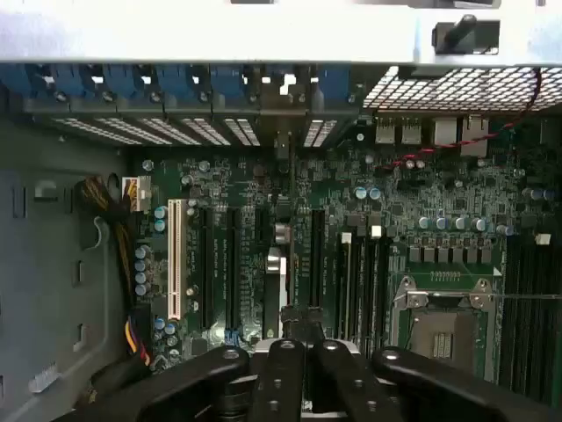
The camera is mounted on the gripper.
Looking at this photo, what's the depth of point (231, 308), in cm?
around 25.7 centimetres
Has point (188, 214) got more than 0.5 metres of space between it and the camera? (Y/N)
N
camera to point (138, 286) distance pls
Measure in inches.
around 9.9 inches
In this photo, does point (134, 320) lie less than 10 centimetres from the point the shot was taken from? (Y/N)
N
